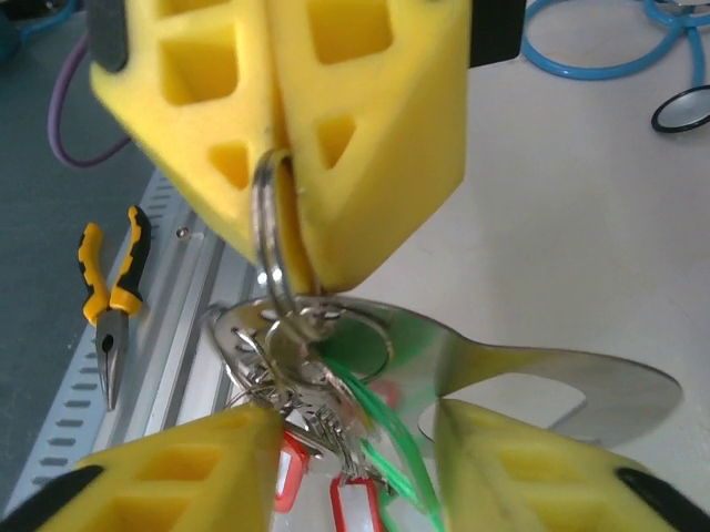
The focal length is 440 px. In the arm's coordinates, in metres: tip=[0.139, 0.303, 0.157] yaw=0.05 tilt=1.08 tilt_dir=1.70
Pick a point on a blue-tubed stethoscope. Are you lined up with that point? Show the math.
Blue-tubed stethoscope: pixel (686, 111)
Where the gripper would land if lowered vertically: (359, 421)
Error right in the image ≈ 0.221 m
Error up in the image ≈ 0.246 m
Image right, in the arm's axes = (cos(yaw), sin(yaw)) = (cos(0.05), sin(0.05)) = (0.999, 0.050)
Image up, in the arm's axes = (-sin(yaw), cos(yaw)) = (-0.050, 0.999)
Move = error right × image right + error up × image up = 0.221 × (0.999, 0.050) + 0.246 × (-0.050, 0.999) = (0.208, 0.257) m
Goal = tip + move = (0.139, 0.303) + (0.208, 0.257) = (0.347, 0.560) m
Length of the move = √(0.208² + 0.257²) = 0.331 m
Lined up (within 0.02 m)? 0.331 ≥ 0.02, so no
